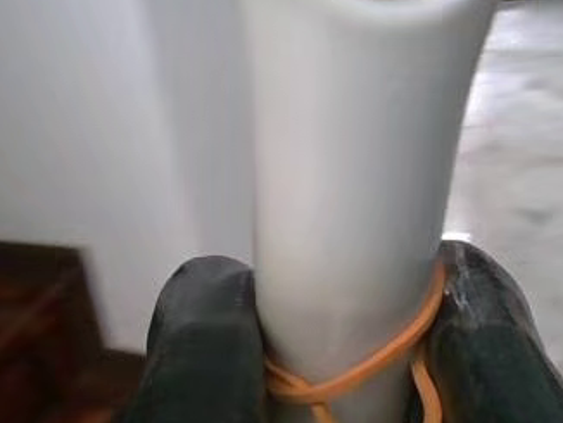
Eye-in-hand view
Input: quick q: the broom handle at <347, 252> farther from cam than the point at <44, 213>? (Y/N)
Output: N
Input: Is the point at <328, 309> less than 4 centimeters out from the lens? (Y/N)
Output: N
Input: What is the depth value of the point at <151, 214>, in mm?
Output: Approx. 825 millimeters
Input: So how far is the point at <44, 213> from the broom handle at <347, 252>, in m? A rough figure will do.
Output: Approx. 0.87 meters
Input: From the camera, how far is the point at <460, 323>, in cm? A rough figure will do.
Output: Approx. 7 centimeters
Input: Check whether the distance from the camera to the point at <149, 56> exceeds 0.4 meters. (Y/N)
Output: Y
